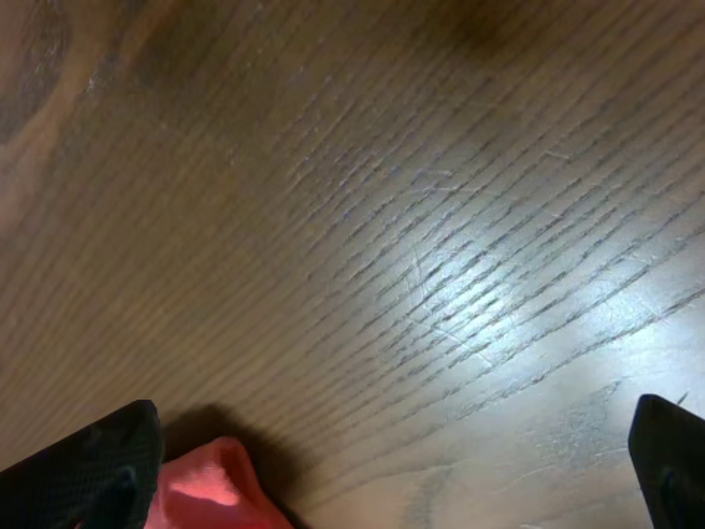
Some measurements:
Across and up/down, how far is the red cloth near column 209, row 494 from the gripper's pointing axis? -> Left: 7.8cm; down: 10.3cm
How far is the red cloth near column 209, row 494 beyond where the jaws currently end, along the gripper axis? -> About 7.0cm
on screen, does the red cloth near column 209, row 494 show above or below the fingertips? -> Below
